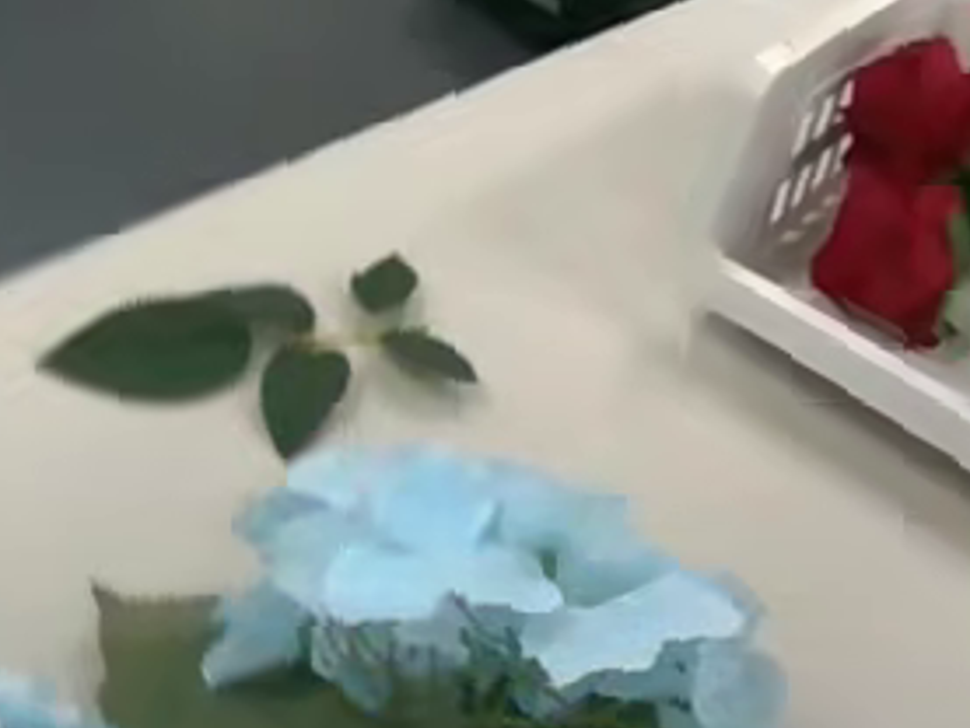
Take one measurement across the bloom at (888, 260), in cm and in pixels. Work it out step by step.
True size ~ 6.4 cm
Edge pixels: (869, 316), (914, 187)
Size in the image = sqrt((914 - 869)**2 + (316 - 187)**2) = 137 px
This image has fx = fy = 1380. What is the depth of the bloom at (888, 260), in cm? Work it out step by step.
Distance = focal length * true size / size in the image = 1380 * 6.4 / 137 = 64.5 cm
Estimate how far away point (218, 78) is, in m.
2.074
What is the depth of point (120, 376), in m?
0.505
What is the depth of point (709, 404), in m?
0.591
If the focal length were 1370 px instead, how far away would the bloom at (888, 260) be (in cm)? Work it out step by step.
Distance = focal length * true size / size in the image = 1370 * 6.4 / 137 = 64.0 cm
